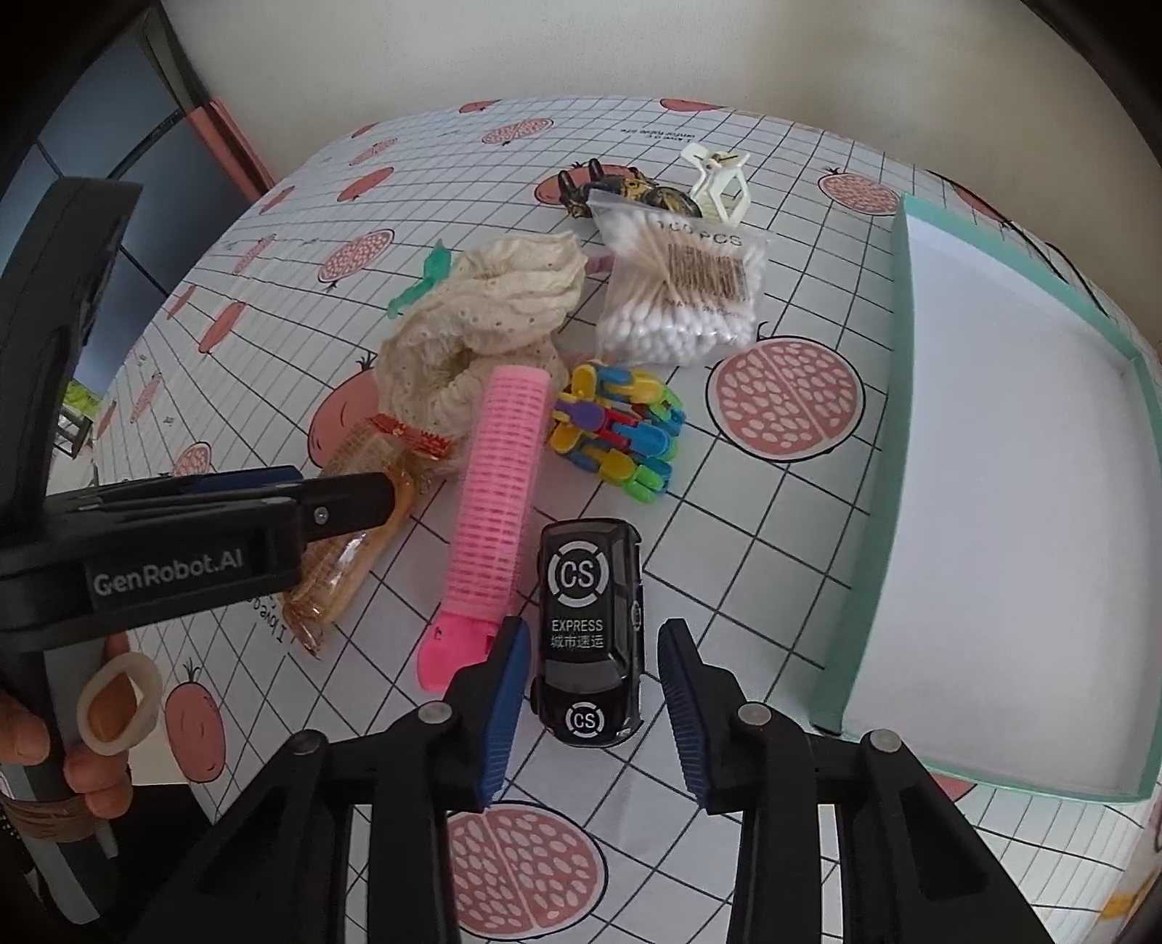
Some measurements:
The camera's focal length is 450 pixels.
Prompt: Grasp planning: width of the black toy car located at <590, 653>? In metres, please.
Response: 0.029

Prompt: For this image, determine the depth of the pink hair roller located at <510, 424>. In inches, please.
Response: 5.7

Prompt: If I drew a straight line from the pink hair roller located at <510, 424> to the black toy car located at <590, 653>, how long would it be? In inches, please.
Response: 3.0

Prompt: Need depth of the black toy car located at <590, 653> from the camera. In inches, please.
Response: 4.7

